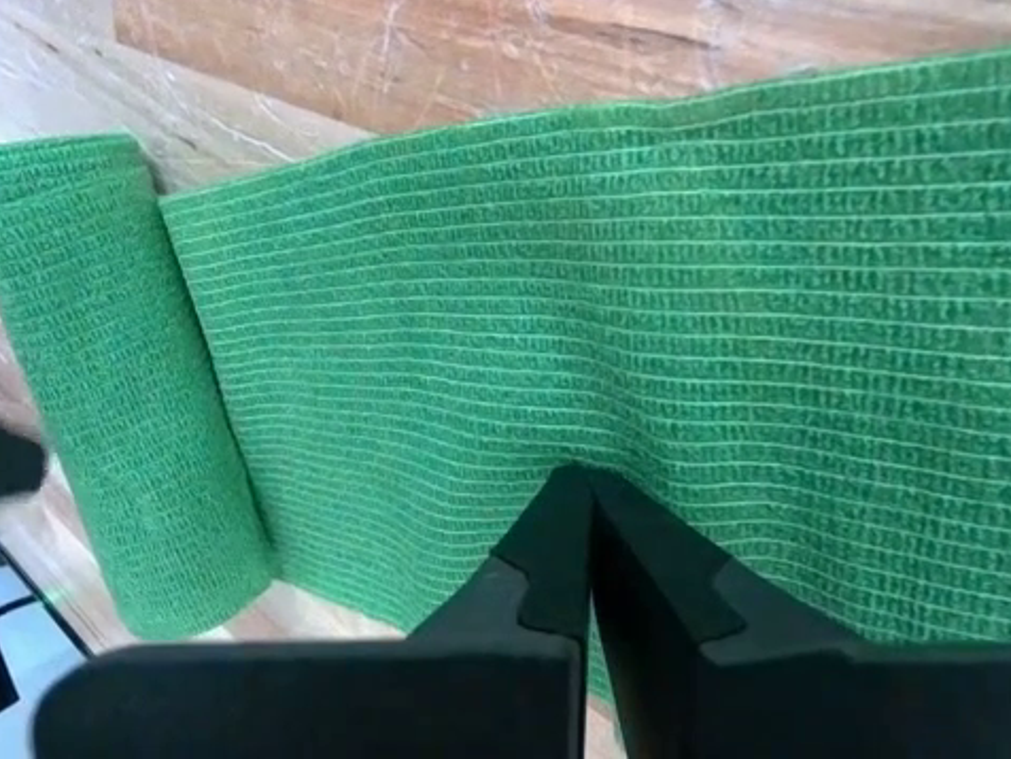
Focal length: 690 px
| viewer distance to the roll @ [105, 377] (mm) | 132 |
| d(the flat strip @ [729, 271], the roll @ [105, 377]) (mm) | 119 |
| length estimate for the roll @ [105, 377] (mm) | 104 |
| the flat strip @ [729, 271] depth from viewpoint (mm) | 74 |
